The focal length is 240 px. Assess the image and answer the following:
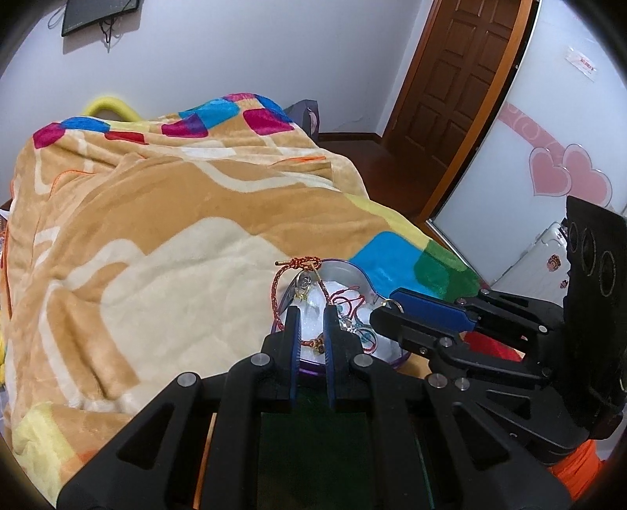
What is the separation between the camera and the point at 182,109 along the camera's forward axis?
37.84 inches

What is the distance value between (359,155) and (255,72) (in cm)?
99.9

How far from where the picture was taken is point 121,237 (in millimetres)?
173

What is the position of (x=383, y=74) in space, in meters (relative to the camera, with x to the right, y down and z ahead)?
(0.541, -1.391, 1.451)

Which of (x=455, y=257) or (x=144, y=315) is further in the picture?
(x=455, y=257)

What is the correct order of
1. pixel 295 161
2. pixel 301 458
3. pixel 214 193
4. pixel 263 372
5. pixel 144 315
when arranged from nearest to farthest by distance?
pixel 263 372, pixel 301 458, pixel 144 315, pixel 214 193, pixel 295 161

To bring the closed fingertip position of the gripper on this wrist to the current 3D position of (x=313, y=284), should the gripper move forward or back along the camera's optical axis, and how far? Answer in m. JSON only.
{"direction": "forward", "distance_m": 0.050}

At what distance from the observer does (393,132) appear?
180.3cm

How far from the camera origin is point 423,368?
16.2cm

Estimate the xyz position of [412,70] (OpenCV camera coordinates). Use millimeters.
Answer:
(778, -1435, 1374)

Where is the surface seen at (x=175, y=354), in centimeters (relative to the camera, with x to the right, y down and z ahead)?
(-9.9, 7.3, 14.0)

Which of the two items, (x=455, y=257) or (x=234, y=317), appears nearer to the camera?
(x=234, y=317)

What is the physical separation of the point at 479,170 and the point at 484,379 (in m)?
1.111

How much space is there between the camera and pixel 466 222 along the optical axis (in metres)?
1.005

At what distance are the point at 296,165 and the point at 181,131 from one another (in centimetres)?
34.4

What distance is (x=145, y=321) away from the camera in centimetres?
14.8

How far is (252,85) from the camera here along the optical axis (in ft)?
3.570

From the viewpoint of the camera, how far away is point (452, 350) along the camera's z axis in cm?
9.1

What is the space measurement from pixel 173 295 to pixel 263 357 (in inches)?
5.21

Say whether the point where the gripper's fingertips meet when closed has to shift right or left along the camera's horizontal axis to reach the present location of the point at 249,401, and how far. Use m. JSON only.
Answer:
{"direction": "left", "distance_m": 0.018}

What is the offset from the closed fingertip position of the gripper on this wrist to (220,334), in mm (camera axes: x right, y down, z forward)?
(-68, 25, 30)

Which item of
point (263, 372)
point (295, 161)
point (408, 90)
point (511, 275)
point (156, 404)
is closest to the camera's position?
point (156, 404)

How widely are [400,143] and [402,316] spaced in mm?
2035

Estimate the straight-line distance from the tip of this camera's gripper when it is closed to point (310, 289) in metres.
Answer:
0.049

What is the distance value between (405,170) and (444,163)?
0.348m

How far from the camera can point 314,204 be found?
28.0 centimetres
